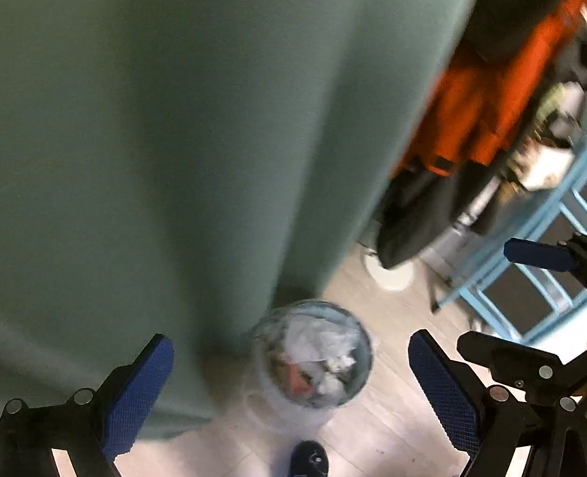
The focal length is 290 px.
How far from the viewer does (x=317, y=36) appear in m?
0.17

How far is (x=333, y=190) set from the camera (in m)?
0.44

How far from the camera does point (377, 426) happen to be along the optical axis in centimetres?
74.5

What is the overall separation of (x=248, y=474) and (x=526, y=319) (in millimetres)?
1025

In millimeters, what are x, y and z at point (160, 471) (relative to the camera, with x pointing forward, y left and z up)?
(555, 379, -658)

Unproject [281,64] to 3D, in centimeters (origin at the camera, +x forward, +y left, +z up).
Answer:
(17.3, 0.8, 12.0)

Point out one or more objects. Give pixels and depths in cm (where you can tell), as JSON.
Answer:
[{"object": "light blue chair", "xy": [560, 191]}, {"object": "green wall", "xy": [152, 137]}, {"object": "small round bin", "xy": [316, 362], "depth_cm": 56.2}]

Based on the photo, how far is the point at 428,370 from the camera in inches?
3.76

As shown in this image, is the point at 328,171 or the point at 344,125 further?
the point at 328,171

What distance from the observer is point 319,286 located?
682 millimetres

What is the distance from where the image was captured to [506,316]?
2.583ft

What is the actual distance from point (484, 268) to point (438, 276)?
1.104 feet

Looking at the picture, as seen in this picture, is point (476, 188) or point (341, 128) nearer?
point (341, 128)

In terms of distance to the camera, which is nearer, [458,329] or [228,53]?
[228,53]

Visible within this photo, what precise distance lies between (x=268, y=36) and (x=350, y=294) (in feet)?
3.13

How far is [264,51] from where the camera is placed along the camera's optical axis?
16.0 cm

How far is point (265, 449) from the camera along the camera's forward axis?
2.177 feet

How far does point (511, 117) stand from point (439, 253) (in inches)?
32.61
